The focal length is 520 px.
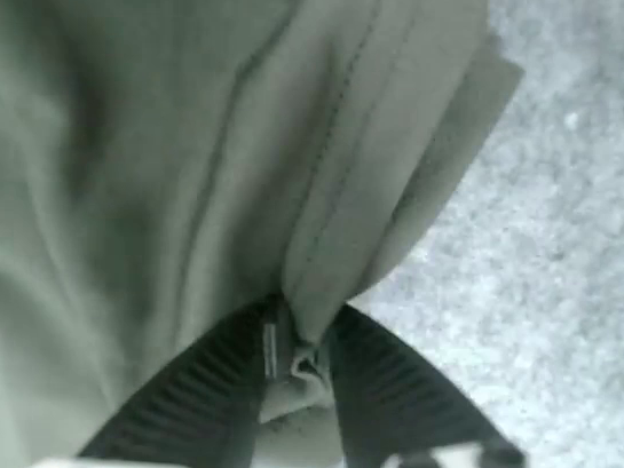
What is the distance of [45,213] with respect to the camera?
0.109 metres

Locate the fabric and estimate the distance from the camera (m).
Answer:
(189,116), 0.102 m

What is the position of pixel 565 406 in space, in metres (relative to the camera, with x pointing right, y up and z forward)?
(0.072, -0.049, 0.148)

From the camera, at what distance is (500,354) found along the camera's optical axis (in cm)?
13.9

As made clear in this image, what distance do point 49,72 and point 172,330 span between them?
0.062m

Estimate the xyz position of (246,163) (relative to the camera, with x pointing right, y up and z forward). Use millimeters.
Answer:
(-13, 14, 104)

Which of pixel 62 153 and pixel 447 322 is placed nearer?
pixel 62 153

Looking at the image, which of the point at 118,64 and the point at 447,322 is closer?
the point at 118,64

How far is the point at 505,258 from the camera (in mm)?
125

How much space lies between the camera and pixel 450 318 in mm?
133

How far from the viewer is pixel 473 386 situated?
5.67 inches

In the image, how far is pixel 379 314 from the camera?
0.132 metres

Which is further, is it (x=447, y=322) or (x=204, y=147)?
(x=447, y=322)

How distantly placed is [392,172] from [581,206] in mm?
48

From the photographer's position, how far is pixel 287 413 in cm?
13.1

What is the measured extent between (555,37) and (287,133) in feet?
0.185

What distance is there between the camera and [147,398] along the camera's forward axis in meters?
0.093

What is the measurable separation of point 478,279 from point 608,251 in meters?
0.031
